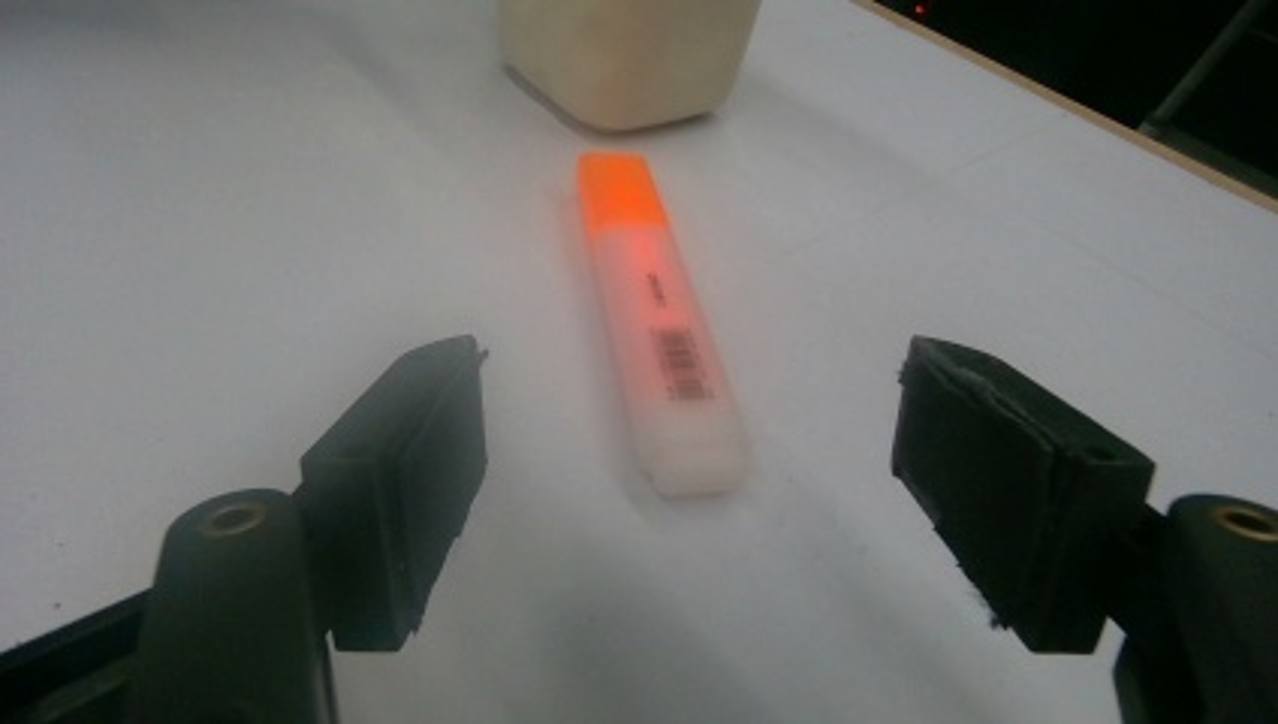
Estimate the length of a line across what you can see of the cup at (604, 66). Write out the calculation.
True size ≈ 9.0 cm
Edge pixels: (510, 66), (739, 66)
Apparent size = 739 − 510 = 229 px
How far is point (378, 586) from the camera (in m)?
0.069
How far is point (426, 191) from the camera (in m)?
0.206
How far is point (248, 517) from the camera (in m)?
0.064
